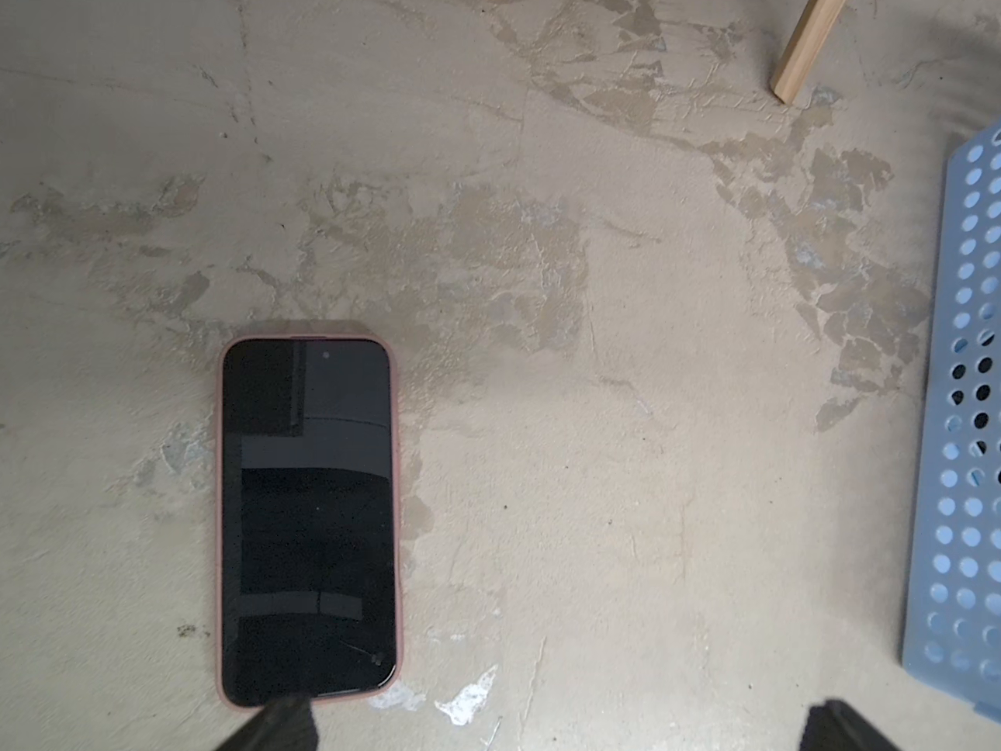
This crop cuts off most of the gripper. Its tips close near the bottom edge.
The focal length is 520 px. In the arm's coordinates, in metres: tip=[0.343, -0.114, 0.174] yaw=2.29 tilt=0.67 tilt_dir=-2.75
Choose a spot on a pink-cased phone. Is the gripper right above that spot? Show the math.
Pink-cased phone: at (378, 340)
Where the gripper would land: (485, 602)
Offset right in the image ≈ -0.051 m
Offset up in the image ≈ 0.111 m
Image right, in the arm's axes = (cos(yaw), sin(yaw)) = (cos(2.29), sin(2.29)) = (-0.659, 0.752)
Image up, in the arm's axes = (-sin(yaw), cos(yaw)) = (-0.752, -0.659)
Move = offset right × image right + offset up × image up = -0.051 × (-0.659, 0.752) + 0.111 × (-0.752, -0.659) = (-0.050, -0.112) m
Goal = tip + move = (0.343, -0.114) + (-0.050, -0.112) = (0.293, -0.226) m
Length of the move = √((-0.050)² + (-0.112)²) = 0.123 m
Lined up (within 0.02 m)? 0.123 ≥ 0.02, so no
